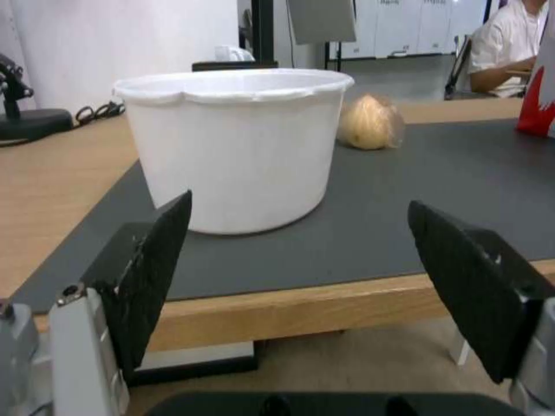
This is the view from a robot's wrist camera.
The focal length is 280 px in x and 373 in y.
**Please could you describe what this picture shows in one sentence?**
A gripper with two black fingers faces a wooden table with a dark grey mat, on which sit a large white tub, a round tan item in clear plastic and part of a red and white object, with a person in the background.

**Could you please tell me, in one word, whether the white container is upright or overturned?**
Upright

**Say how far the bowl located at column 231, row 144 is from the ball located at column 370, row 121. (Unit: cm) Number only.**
28.3

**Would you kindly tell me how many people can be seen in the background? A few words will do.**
One person

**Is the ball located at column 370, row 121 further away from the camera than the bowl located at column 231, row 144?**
Yes

